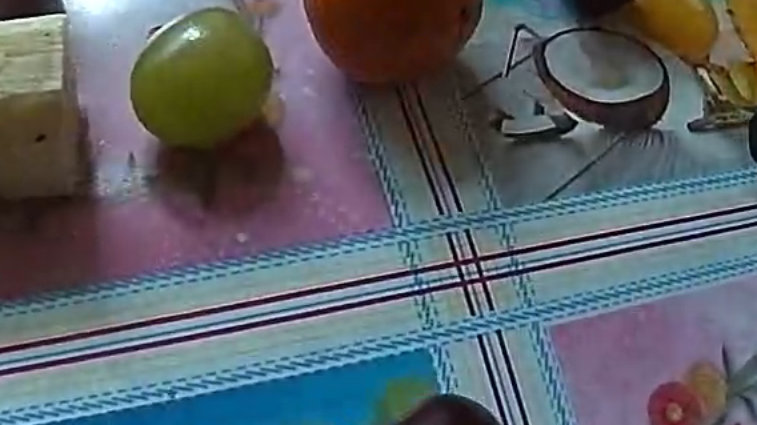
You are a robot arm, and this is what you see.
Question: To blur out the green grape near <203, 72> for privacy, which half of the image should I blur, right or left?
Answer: left

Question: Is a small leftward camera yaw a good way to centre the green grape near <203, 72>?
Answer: yes

